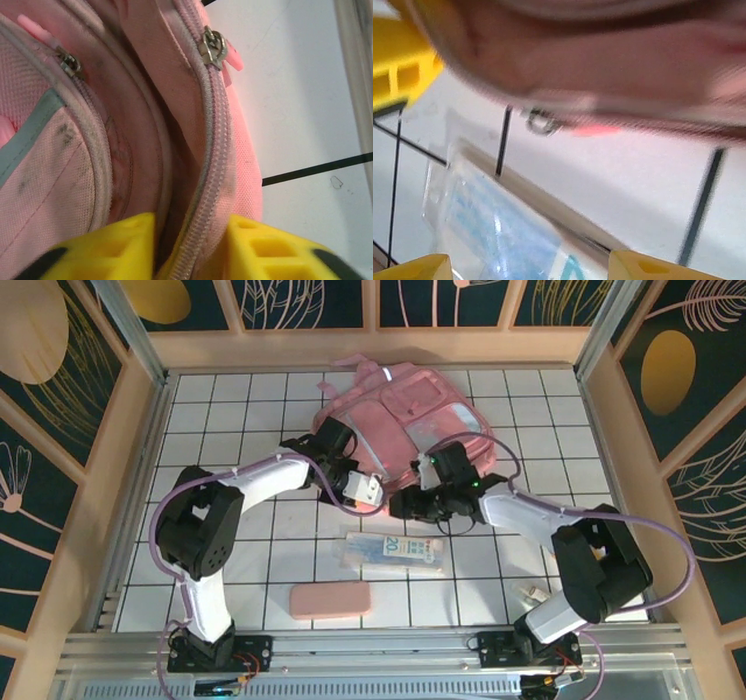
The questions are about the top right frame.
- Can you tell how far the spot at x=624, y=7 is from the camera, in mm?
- 116 millimeters
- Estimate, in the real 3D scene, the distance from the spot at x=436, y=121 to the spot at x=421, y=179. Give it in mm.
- 45 millimeters
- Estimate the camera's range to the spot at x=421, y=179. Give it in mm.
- 237 millimeters
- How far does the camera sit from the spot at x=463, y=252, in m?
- 0.213 meters
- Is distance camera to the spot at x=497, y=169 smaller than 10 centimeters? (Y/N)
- N
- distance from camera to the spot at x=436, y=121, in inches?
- 8.7 inches
